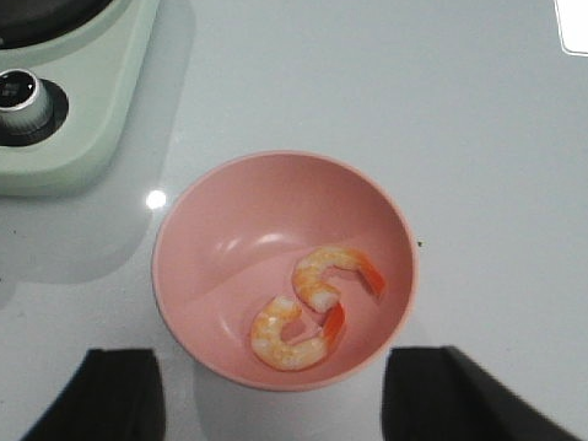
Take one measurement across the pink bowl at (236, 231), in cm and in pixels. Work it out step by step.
Real size ≈ 13.2 cm
Opposite edges: (152, 270), (416, 270)
Size in pixels = 416 - 152 = 264 px
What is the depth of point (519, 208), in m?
0.39
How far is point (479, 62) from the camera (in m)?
0.45
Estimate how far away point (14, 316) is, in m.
0.36
